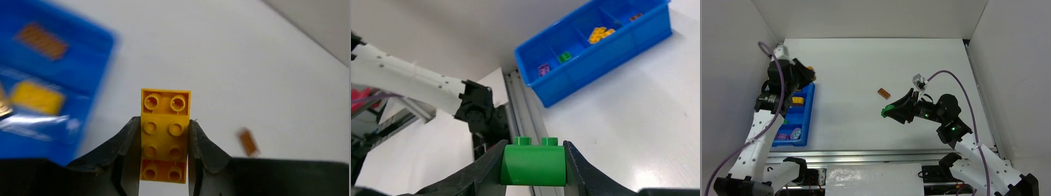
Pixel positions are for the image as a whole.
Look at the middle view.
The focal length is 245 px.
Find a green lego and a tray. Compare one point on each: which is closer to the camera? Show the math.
Green lego: pixel (533, 164), depth ≈ 11.9 cm
Tray: pixel (601, 60), depth ≈ 53.5 cm
Depths: 11.9 < 53.5
Answer: green lego
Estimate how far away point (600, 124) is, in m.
0.483
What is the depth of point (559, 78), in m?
0.539
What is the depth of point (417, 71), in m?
0.453
